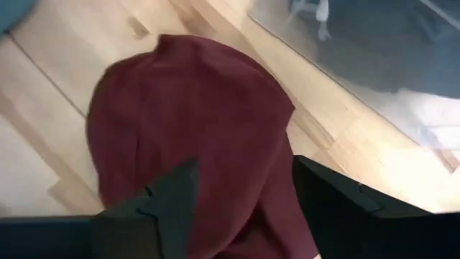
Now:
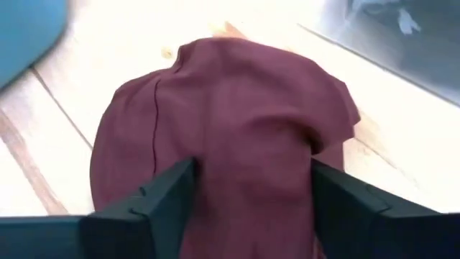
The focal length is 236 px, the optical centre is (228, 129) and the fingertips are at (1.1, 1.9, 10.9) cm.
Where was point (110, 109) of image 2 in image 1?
[102, 85]
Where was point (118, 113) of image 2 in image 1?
[110, 90]
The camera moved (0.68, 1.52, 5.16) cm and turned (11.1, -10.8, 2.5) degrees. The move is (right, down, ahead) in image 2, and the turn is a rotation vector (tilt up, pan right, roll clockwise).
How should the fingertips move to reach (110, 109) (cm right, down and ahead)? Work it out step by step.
Same point in image 1: (102, 85)
Lens distortion: small
With the camera's turn undone = (102, 85) rotated by (-11.1, 10.8, -2.5) degrees = (155, 137)
Parallax in x = 155 - 110 = 45 px
Pixels from centre = 155 - 228 = -73 px
Depth = (focal length * move right - pixels from centre * move ahead) / parallax = (236 * 0.68 - (-73) * 5.16) / 45 = (160.48 - (-376.68)) / 45 = 537.16 / 45 = 11.9 cm
Right of the camera = (x - centre x) * depth / focal length = (110 - 228) * 11.9 / 236 = -6.0 cm
Down from the camera = (y - centre y) * depth / focal length = (109 - 129) * 11.9 / 236 = -1.0 cm
Offset = (right, down, depth) - fingertips = (-6.0, -1.0, 11.9) - (1.1, 1.9, 10.9) = (-7.1, -2.9, 1.0) cm
Between the fingers? no
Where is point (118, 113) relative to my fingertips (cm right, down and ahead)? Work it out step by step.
Same point in image 1: (110, 90)
Lens distortion: small
With the camera's turn undone = (110, 90) rotated by (-11.1, 10.8, -2.5) degrees = (162, 141)
Parallax in x = 162 - 118 = 44 px
Pixels from centre = 162 - 228 = -66 px
Depth = (focal length * move right - pixels from centre * move ahead) / parallax = (236 * 0.68 - (-66) * 5.16) / 44 = (160.48 - (-340.56)) / 44 = 501.04 / 44 = 11.4 cm
Right of the camera = (x - centre x) * depth / focal length = (118 - 228) * 11.4 / 236 = -5.3 cm
Down from the camera = (y - centre y) * depth / focal length = (113 - 129) * 11.4 / 236 = -0.8 cm
Offset = (right, down, depth) - fingertips = (-5.3, -0.8, 11.4) - (1.1, 1.9, 10.9) = (-6.4, -2.7, 0.5) cm
Between the fingers? no
